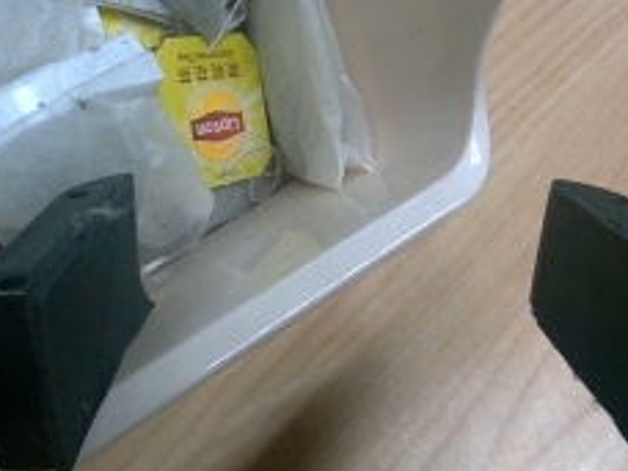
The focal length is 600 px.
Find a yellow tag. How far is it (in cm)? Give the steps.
Pixel: (213, 86)
Edge pixels: (204, 42), (224, 183)
Span in the image = sqrt((224 - 204)**2 + (183 - 42)**2) = 142 px
Real span ~ 3.0 cm
Depth = focal length * real span / span in the image = 600 * 3.0 / 142 = 12.7 cm
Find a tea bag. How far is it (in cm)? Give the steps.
Pixel: (309, 95)
Edge pixels: (262, 74), (337, 49)
Span in the image = sqrt((337 - 262)**2 + (74 - 49)**2) = 79 px
Real span ~ 1.7 cm
Depth = focal length * real span / span in the image = 600 * 1.7 / 79 = 12.9 cm
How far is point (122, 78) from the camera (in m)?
0.099
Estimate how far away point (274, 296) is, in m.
0.100
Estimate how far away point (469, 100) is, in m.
0.114
